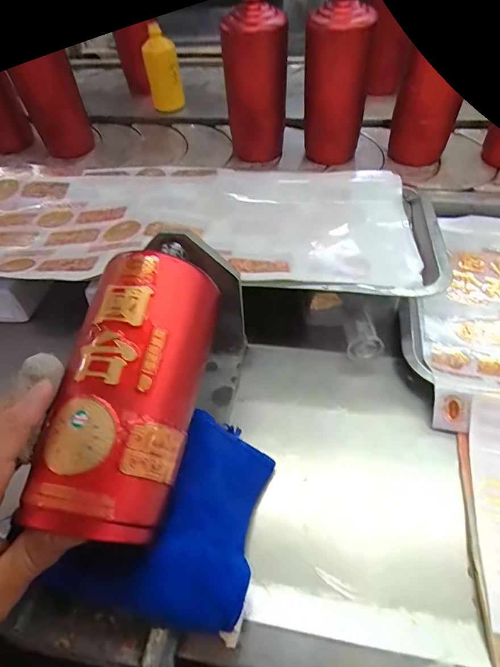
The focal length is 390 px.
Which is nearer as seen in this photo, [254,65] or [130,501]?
[130,501]

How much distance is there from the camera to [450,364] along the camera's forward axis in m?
0.35

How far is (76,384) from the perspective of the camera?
0.700 ft

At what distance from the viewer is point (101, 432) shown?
20.0 centimetres

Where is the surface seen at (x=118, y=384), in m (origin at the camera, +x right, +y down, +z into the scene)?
(-0.071, 0.028, 0.212)

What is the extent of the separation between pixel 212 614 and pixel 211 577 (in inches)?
0.68

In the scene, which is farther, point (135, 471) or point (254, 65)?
point (254, 65)

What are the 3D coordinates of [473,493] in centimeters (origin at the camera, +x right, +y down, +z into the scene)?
(15.7, 11.2, 27.4)

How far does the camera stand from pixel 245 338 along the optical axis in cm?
36.8

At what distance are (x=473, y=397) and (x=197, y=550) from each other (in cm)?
23.7

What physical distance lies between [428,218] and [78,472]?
390mm

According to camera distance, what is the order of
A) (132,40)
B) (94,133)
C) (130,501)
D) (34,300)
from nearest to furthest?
(130,501) < (34,300) < (94,133) < (132,40)

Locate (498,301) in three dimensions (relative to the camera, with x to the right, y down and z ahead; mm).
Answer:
(256, -33, 402)

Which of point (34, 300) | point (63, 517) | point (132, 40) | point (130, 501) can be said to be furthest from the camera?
point (132, 40)

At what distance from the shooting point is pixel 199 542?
0.740 ft

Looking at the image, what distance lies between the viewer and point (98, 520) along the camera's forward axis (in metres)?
0.19

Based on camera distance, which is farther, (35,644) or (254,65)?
(254,65)

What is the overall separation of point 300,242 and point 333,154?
0.23 metres

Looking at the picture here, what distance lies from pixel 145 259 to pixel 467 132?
59.6 cm

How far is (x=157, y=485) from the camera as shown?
0.22 meters

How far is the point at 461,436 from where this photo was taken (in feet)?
1.01

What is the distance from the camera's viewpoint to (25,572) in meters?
0.20

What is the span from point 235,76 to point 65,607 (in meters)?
0.55
